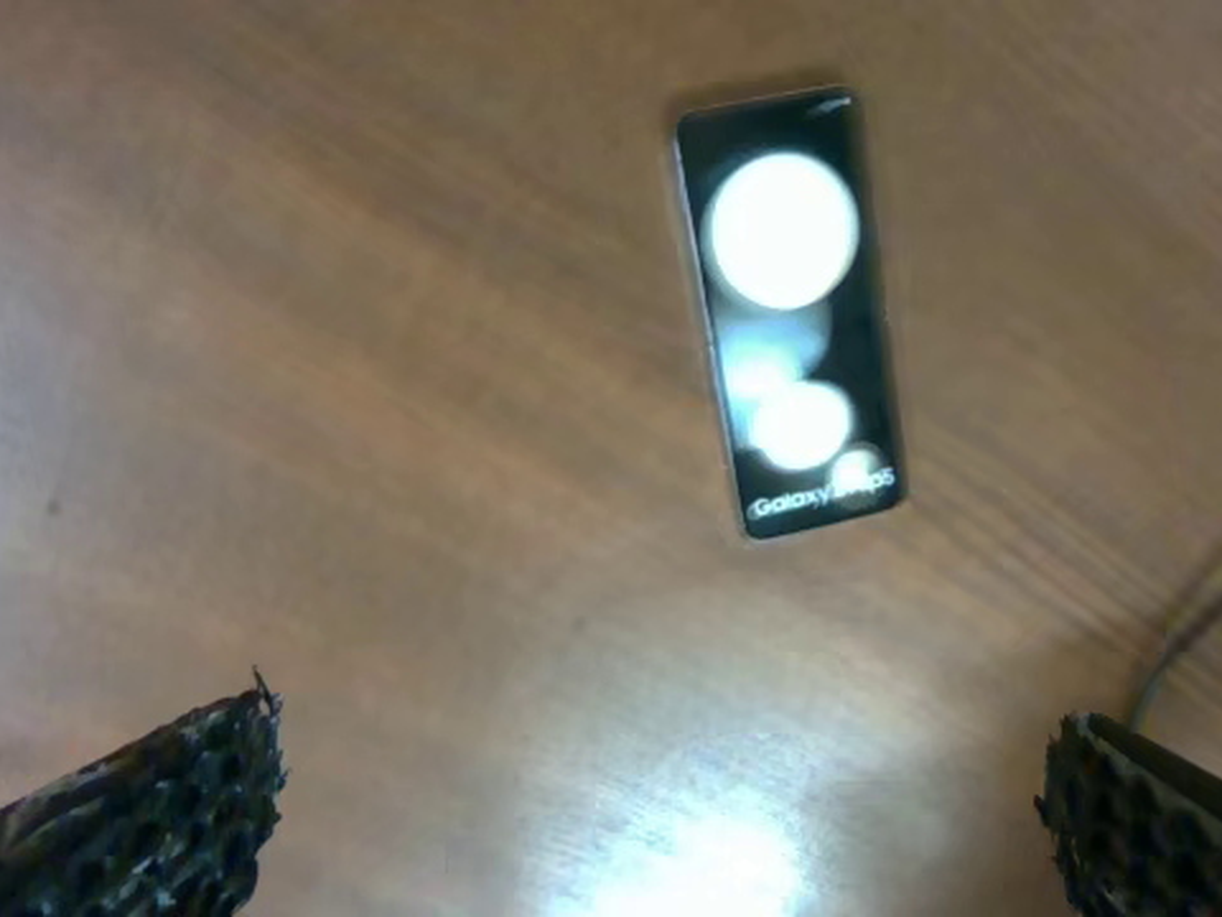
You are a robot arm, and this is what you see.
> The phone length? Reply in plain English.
168 mm.
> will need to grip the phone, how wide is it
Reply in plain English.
My estimate is 71 mm.
